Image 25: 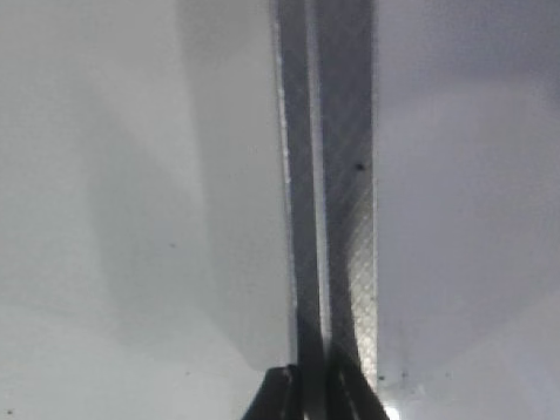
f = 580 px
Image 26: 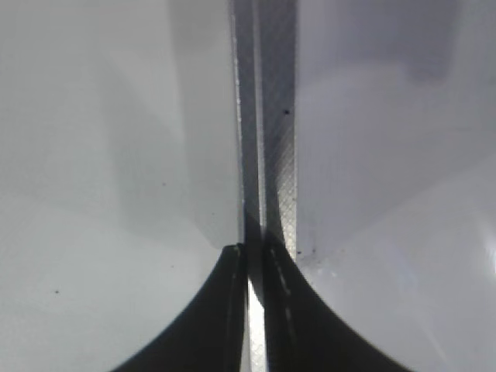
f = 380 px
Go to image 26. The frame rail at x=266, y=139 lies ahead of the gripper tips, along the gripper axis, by 1.2 centimetres.
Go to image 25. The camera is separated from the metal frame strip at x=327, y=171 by 11.6 centimetres.
